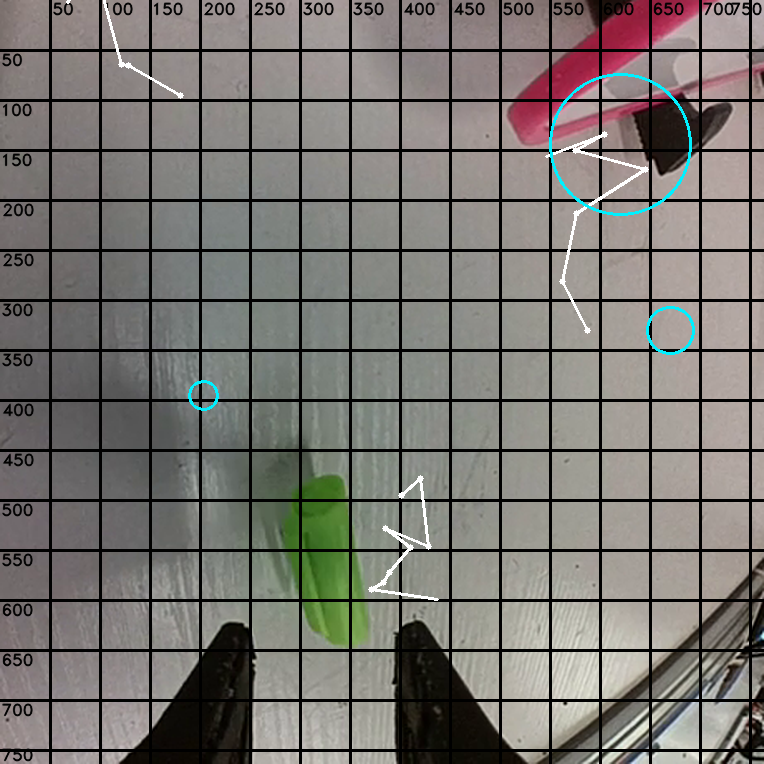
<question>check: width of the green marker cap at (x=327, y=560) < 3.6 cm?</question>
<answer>yes</answer>
